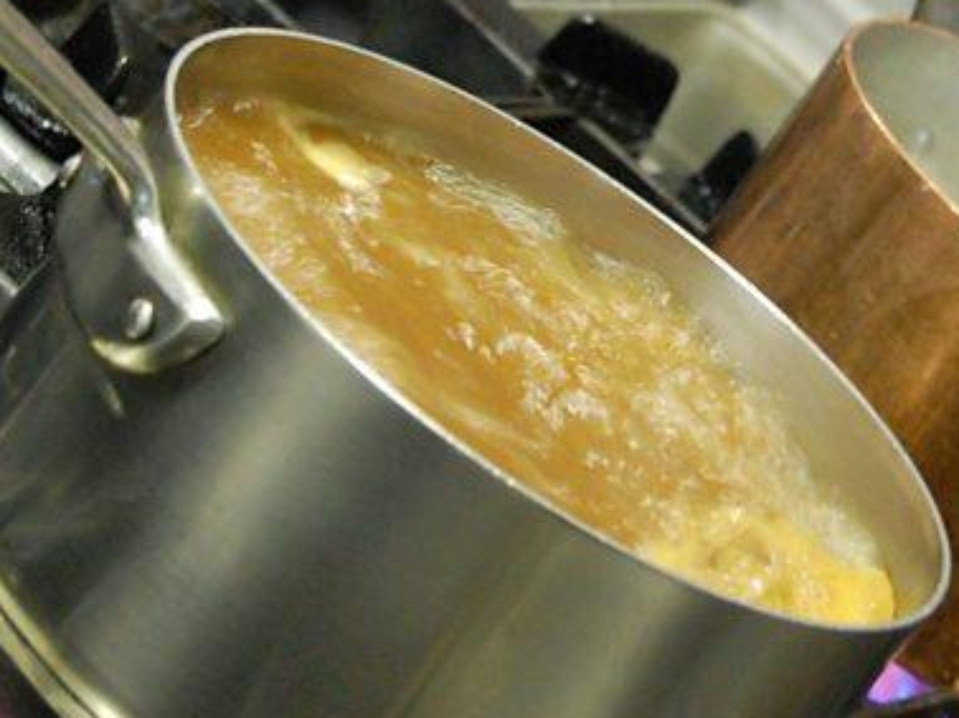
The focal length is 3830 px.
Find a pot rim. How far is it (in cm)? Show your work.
Position in the image: (445, 437)
Opposite edges: (163, 79), (947, 582)
Apparent size = sqrt((947 - 163)^2 + (582 - 79)^2) = 931 px
Real size: about 18.3 cm
Depth = focal length * real size / apparent size = 3830 * 18.3 / 931 = 75.3 cm
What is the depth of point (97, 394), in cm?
75.5
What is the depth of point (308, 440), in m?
0.73
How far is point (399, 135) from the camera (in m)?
0.89
